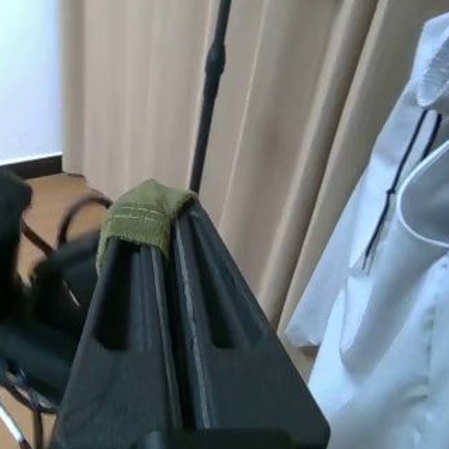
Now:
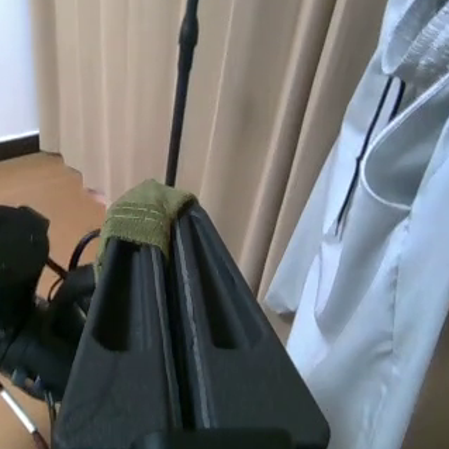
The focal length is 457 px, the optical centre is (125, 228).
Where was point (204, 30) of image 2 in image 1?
[230, 58]
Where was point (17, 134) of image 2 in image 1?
[39, 155]
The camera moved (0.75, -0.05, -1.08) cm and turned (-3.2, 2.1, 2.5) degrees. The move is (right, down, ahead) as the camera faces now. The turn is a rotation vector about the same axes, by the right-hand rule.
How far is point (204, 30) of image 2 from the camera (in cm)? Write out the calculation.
In image 1: (230, 58)
Lens distortion: small
Corrected for the turn = (230, 58) rotated by (3.2, -2.1, -2.5) degrees = (207, 26)
Parallax in y = 26 − 30 = -4 px, too small to triangulate
Depth by eye ≈ 94.9 cm
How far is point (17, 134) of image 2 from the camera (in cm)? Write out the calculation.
In image 1: (39, 155)
Lens distortion: small
Corrected for the turn = (39, 155) rotated by (3.2, -2.1, -2.5) degrees = (17, 132)
Parallax in y = 132 − 134 = -2 px, too small to triangulate
Depth by eye ≈ 215.8 cm
